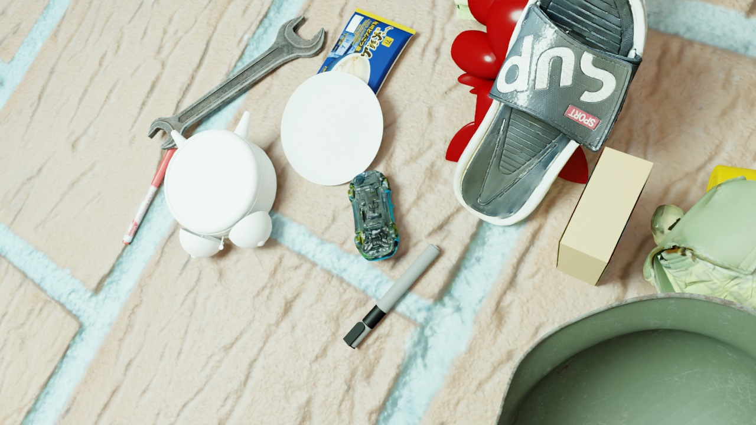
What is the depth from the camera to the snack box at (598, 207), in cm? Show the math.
Opposite edges: (629, 154), (572, 276)
Actual size across the line of sight ≈ 12.1 cm
Size in the image = sqrt((629 - 572)^2 + (276 - 154)^2) = 135 px
Focal length ≈ 540 px
Depth = focal length * actual size / size in the image = 540 * 12.1 / 135 = 48.4 cm
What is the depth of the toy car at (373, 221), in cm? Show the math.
Opposite edges: (364, 171), (381, 260)
Actual size across the line of sight ≈ 10.0 cm
Size in the image = sqrt((381 - 364)^2 + (260 - 171)^2) = 91 px
Depth = focal length * actual size / size in the image = 540 * 10.0 / 91 = 59.3 cm
